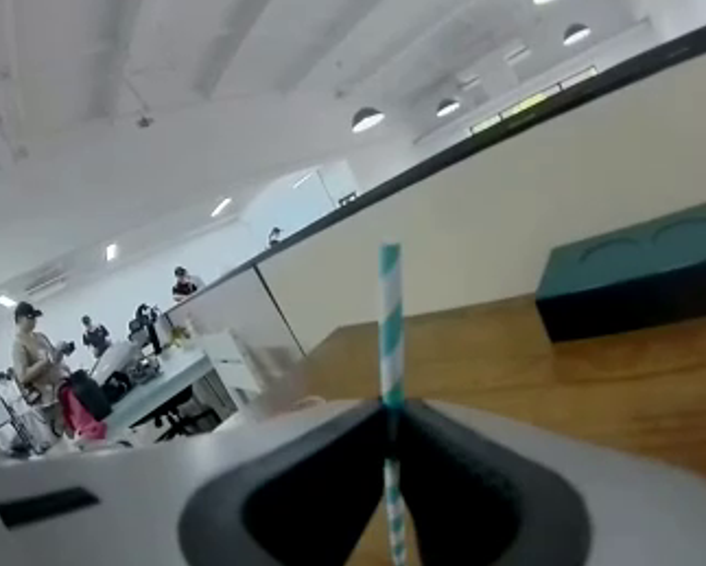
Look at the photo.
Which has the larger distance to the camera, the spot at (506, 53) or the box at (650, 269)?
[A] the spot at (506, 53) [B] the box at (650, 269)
A
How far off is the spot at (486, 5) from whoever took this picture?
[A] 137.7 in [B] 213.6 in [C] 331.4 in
A
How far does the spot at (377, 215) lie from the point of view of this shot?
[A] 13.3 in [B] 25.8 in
B
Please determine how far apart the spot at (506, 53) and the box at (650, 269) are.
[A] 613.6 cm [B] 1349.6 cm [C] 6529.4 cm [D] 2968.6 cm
A
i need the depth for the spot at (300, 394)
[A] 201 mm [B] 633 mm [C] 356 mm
B
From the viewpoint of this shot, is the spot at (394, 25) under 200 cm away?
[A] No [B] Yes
A
